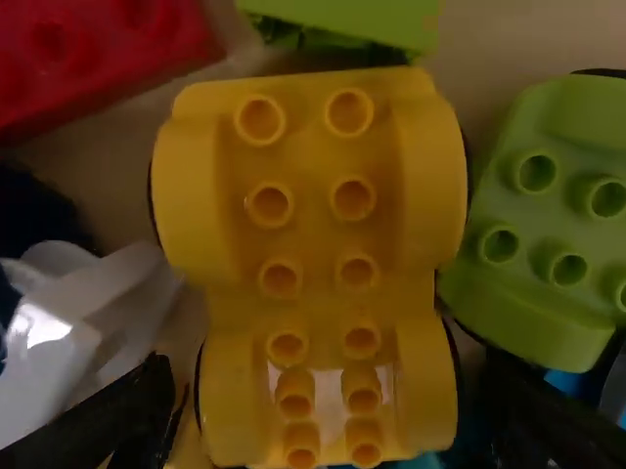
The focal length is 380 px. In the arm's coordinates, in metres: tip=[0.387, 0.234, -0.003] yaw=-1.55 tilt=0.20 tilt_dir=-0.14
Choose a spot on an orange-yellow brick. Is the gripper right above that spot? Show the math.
Orange-yellow brick: at (309, 192)
Going straight down, the gripper lands at: (323, 376)
Gap right in the picture ≈ -0.002 m
Gap up in the picture ≈ 0.048 m
Picture right, in the arm's axes = (cos(yaw), sin(yaw)) = (cos(-1.55), sin(-1.55)) = (0.021, -1.000)
Picture up, in the arm's axes = (-sin(yaw), cos(yaw)) = (1.000, 0.021)
Move = gap right × picture right + gap up × picture up = -0.002 × (0.021, -1.000) + 0.048 × (1.000, 0.021) = (0.048, 0.003) m
Target = tip + move = (0.387, 0.234) + (0.048, 0.003) = (0.435, 0.237) m
Distance to move = √(0.048² + 0.003²) = 0.048 m
Lined up (within 0.02 m)? 0.048 ≥ 0.02, so no
